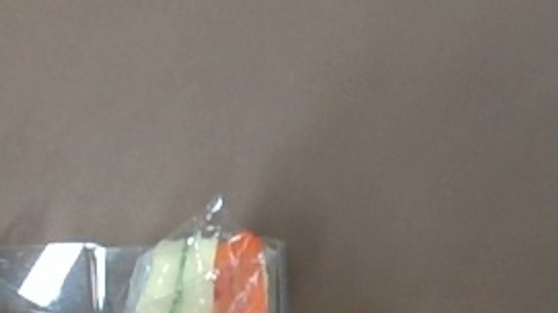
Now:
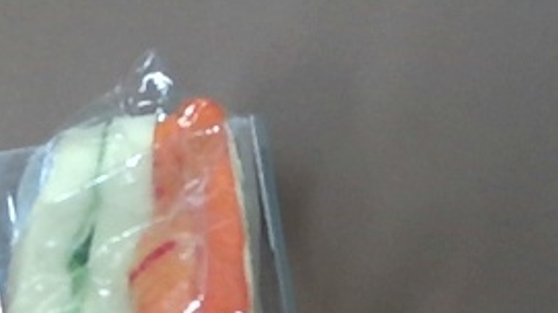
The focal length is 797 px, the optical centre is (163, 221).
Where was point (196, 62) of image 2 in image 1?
[232, 154]
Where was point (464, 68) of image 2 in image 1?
[432, 187]
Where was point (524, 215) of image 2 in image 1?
[463, 301]
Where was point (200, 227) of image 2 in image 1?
out of view
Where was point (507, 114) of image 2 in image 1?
[460, 225]
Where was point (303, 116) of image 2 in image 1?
[308, 207]
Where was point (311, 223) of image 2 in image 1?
[305, 288]
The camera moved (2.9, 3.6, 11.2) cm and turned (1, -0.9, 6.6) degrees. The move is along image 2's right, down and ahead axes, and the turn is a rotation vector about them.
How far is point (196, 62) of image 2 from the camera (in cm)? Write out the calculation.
Match in image 1: (232, 154)
Lens distortion: small
Corrected for the turn = (232, 154) rotated by (-1, 0.9, -6.6) degrees = (237, 160)
Parallax in y = 160 - 62 = 98 px
Pixels from centre = 160 - 221 = -61 px
Depth = (focal length * move down - pixels from centre * move ahead) / parallax = (797 * 3.6 - (-61) * 11.2) / 98 = (2869.2 - (-683.2)) / 98 = 3552.4 / 98 = 36.2 cm
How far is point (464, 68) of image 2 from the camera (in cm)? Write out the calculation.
Match in image 1: (432, 187)
Lens distortion: small
Corrected for the turn = (432, 187) rotated by (-1, 0.9, -6.6) degrees = (441, 169)
Parallax in y = 169 - 68 = 101 px
Pixels from centre = 169 - 221 = -52 px
Depth = (focal length * move down - pixels from centre * move ahead) / parallax = (797 * 3.6 - (-52) * 11.2) / 101 = (2869.2 - (-582.4)) / 101 = 3451.6 / 101 = 34.2 cm
